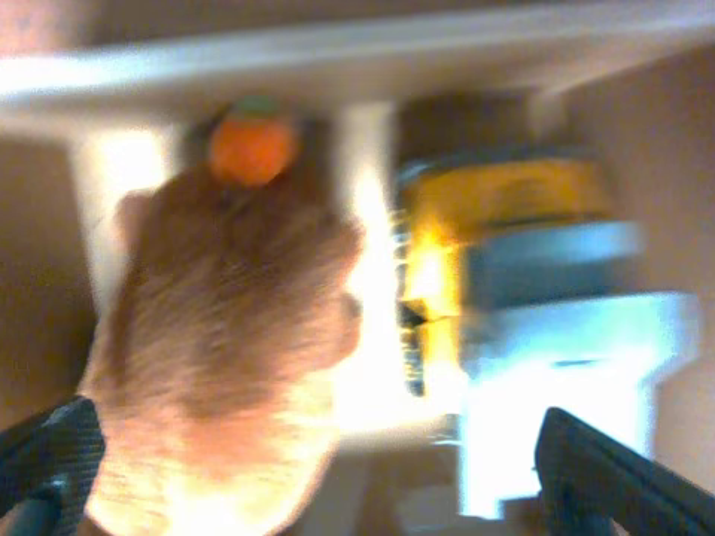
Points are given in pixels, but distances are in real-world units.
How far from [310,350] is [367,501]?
0.123 metres

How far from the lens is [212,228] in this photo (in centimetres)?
13.0

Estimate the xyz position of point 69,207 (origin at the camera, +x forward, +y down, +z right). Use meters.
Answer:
(0.160, -0.021, -0.101)

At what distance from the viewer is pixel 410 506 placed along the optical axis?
218mm

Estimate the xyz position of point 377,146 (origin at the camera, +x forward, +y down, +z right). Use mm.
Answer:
(186, -46, 7)

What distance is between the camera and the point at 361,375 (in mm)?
203

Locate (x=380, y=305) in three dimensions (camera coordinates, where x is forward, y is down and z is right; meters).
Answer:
(0.197, 0.015, 0.009)

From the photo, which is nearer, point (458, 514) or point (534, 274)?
point (534, 274)

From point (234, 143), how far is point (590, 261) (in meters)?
0.103

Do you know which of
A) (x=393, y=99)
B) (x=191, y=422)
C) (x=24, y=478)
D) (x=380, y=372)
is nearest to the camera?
(x=24, y=478)

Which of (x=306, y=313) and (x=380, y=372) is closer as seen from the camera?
(x=306, y=313)

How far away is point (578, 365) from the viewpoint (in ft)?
0.413

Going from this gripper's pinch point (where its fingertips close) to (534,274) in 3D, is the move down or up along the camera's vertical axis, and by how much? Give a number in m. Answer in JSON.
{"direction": "up", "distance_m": 0.033}

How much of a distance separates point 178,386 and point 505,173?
111mm

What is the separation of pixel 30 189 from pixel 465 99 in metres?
0.153

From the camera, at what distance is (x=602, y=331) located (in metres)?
0.122

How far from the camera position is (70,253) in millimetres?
159

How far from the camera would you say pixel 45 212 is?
0.145 meters

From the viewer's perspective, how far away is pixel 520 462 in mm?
142

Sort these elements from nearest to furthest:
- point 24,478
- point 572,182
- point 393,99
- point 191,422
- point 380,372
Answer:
point 24,478 < point 191,422 < point 572,182 < point 393,99 < point 380,372

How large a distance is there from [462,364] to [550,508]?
45mm

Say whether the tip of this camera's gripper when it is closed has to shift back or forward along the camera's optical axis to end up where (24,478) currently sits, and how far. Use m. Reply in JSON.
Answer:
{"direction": "back", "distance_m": 0.023}

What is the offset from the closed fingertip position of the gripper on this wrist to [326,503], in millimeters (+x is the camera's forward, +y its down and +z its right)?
(119, 70, -4)

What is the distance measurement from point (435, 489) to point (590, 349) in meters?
0.125

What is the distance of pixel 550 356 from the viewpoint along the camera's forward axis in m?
0.124

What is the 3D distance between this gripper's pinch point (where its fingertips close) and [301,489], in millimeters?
49

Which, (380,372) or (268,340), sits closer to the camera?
(268,340)
